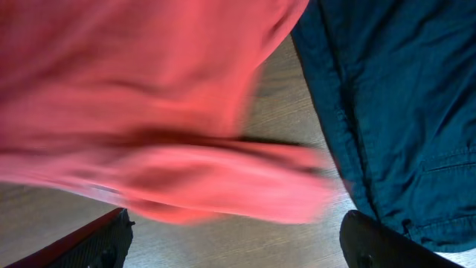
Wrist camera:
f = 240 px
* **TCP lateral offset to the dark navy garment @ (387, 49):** 15.4 centimeters right
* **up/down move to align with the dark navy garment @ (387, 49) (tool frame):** 4.8 centimeters up
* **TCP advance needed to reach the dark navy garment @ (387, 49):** 18.7 centimeters
